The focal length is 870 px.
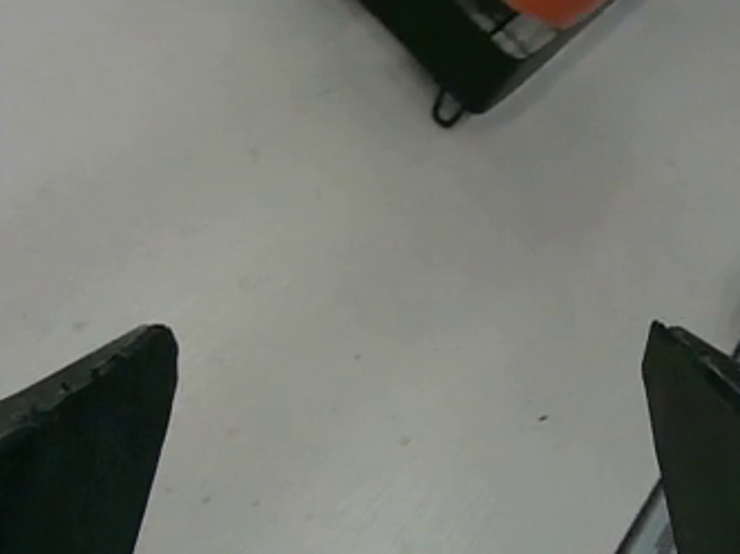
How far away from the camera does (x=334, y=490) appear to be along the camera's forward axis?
391mm

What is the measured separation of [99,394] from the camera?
124 mm

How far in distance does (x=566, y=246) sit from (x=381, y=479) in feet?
0.596

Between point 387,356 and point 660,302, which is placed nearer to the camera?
point 387,356

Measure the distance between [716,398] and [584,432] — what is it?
0.351 metres

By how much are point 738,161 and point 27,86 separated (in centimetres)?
45.3

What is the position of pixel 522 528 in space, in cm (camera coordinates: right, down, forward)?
(7.3, 12.0, 41.7)

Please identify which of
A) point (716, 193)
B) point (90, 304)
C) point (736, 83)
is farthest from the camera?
point (736, 83)

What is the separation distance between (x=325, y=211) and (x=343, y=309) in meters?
0.054

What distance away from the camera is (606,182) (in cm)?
53.3

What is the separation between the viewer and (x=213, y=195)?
16.83 inches

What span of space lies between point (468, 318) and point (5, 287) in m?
0.217

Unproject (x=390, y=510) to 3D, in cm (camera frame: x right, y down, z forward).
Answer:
(1.0, 10.4, 39.6)

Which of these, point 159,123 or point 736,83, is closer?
point 159,123

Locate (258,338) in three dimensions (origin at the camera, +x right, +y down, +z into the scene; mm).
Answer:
(-50, 28, 406)

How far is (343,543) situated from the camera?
1.257 feet

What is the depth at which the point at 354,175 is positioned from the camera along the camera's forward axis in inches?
18.21

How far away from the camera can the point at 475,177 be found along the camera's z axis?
19.42 inches

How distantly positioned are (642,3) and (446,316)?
0.325 meters

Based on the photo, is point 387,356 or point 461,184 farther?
point 461,184

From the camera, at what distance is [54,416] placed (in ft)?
0.362

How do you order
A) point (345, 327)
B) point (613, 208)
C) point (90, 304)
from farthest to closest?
point (613, 208), point (345, 327), point (90, 304)

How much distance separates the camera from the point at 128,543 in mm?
136
